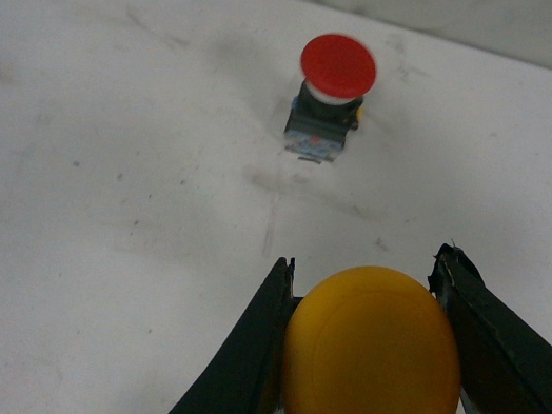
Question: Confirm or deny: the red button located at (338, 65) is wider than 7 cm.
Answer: nope

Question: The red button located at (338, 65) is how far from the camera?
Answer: It's 8.0 in away.

